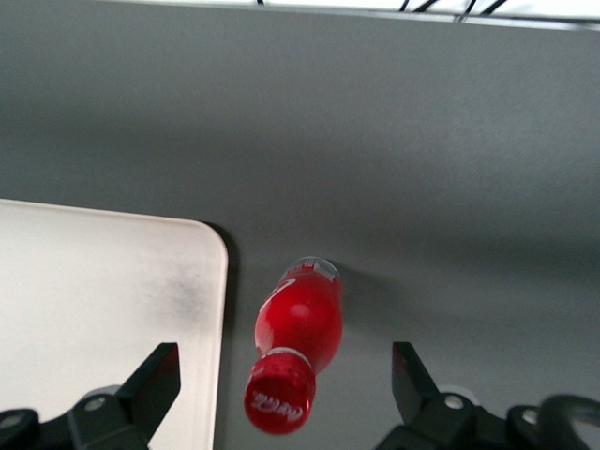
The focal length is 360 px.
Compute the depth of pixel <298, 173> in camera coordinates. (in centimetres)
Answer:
About 31.3 centimetres.
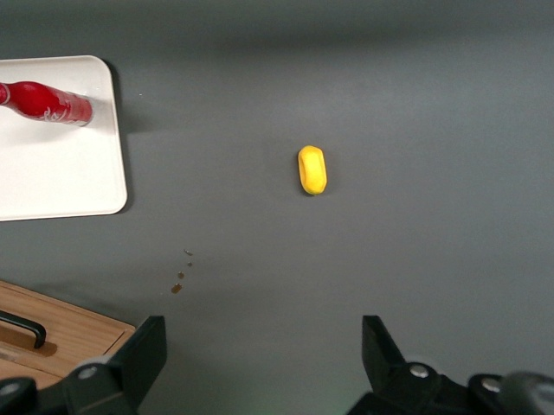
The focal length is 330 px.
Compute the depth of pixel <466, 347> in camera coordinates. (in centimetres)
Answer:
About 65.8 centimetres.
